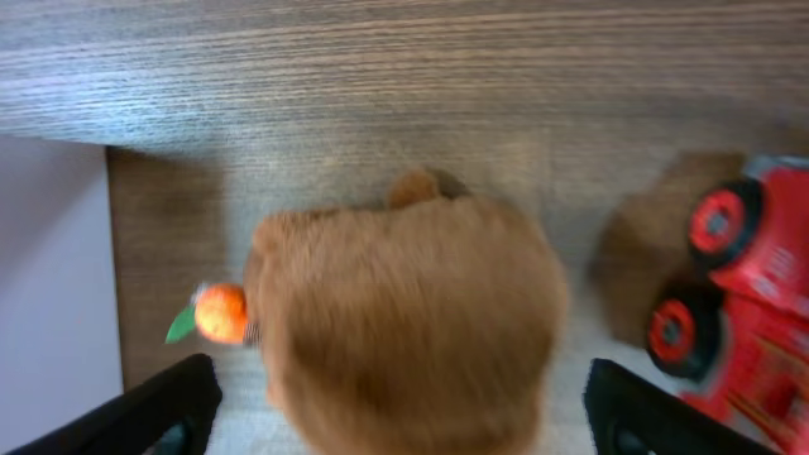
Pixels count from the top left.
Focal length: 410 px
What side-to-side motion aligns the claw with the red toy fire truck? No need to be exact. Right: 108mm
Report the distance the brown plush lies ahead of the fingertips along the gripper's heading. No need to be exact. Around 26mm
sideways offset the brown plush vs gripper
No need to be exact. Left: 11mm
